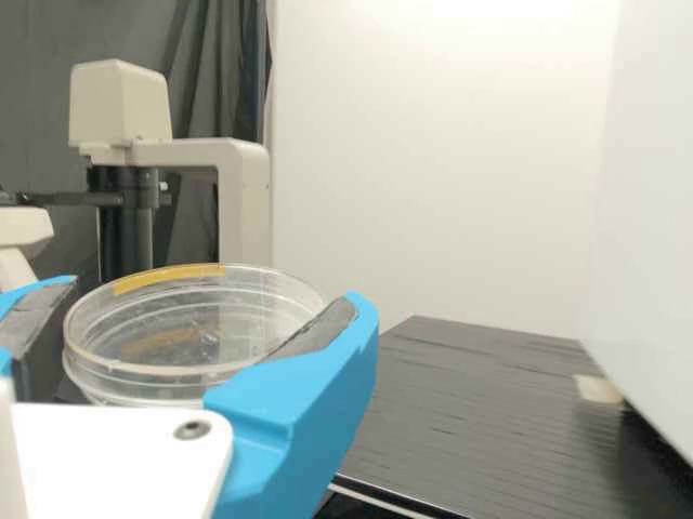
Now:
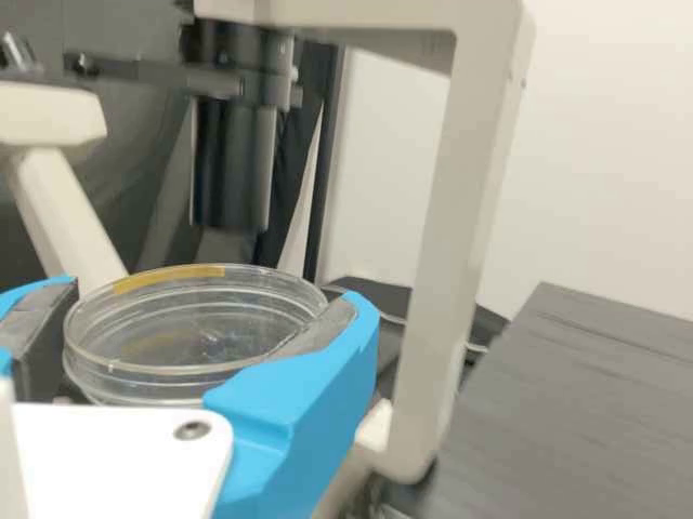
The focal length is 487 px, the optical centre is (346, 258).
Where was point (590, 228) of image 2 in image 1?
[470, 272]
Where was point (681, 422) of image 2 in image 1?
[450, 387]
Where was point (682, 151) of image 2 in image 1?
[524, 204]
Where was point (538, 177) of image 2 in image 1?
[424, 236]
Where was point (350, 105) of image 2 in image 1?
[272, 193]
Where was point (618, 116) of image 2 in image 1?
[474, 182]
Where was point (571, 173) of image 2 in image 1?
[447, 230]
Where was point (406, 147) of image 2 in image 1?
[321, 222]
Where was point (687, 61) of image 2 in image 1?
[515, 135]
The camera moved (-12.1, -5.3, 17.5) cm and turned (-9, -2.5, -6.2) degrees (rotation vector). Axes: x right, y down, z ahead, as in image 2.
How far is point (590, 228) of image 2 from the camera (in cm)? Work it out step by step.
Match in image 1: (470, 272)
Lens distortion: small
Without the rotation = (470, 272) rotated by (9, 2.5, 6.2) degrees = (496, 210)
Disparity in x = 496 - 590 = -94 px
Pixels from centre = 496 - 346 = 150 px
Depth = (focal length * move right - pixels from centre * move ahead) / disparity = (487 * (-12.1) - 150 * 17.5) / (-94) = (-5892.7 - 2625) / (-94) = -8517.7 / (-94) = 90.6 cm
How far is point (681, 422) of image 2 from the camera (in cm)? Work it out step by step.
Match in image 1: (450, 387)
Lens distortion: small
Without the rotation = (450, 387) rotated by (9, 2.5, 6.2) degrees = (459, 320)
Disparity in x = 459 - 681 = -222 px
Pixels from centre = 459 - 346 = 113 px
Depth = (focal length * move right - pixels from centre * move ahead) / disparity = (487 * (-12.1) - 113 * 17.5) / (-222) = (-5892.7 - 1977.5) / (-222) = -7870.2 / (-222) = 35.5 cm
